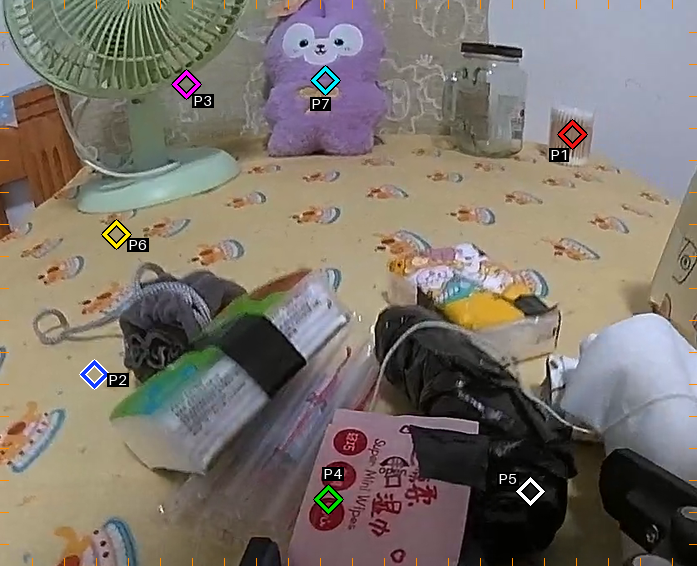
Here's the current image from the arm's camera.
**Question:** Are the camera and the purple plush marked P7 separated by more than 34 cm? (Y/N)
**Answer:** Y

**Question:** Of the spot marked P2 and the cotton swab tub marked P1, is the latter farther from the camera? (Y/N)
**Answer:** Y

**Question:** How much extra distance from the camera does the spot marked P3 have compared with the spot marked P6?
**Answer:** 24.6 cm

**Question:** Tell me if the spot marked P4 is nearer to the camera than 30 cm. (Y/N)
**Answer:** Y

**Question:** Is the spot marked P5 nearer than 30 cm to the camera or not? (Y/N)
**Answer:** Y

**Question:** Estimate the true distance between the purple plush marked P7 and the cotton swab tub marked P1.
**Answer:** 29.8 cm

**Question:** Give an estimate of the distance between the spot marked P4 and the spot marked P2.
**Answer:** 15.2 cm

